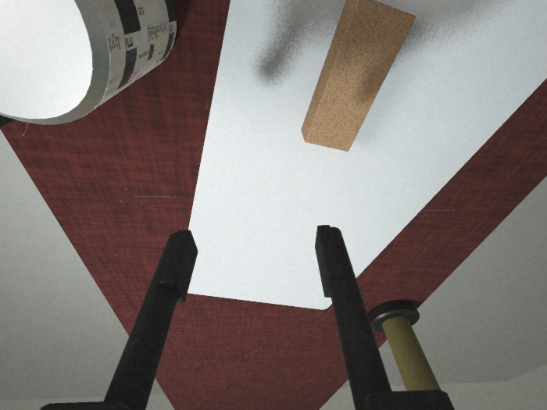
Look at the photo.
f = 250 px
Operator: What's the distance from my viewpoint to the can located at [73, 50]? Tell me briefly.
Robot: From where the picture was taken, the can located at [73, 50] is about 8.6 cm away.
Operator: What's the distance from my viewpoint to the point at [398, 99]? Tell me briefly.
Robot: From where the picture was taken, the point at [398, 99] is about 21.2 cm away.
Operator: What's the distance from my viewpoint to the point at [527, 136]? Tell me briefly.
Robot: From where the picture was taken, the point at [527, 136] is about 24.3 cm away.
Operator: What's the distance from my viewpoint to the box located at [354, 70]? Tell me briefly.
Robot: From where the picture was taken, the box located at [354, 70] is about 17.2 cm away.
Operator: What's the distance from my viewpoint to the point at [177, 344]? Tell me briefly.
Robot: From where the picture was taken, the point at [177, 344] is about 51.2 cm away.
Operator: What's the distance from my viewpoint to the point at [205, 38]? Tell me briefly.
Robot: From where the picture was taken, the point at [205, 38] is about 17.6 cm away.
